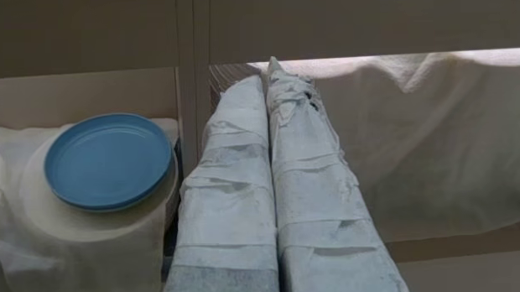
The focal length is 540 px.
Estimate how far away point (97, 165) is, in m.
0.829
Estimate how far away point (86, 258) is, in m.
0.753
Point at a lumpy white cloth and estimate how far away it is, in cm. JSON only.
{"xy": [496, 136], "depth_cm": 78.1}
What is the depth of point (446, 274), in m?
0.875
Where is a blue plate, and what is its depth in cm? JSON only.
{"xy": [108, 155], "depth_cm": 84.5}
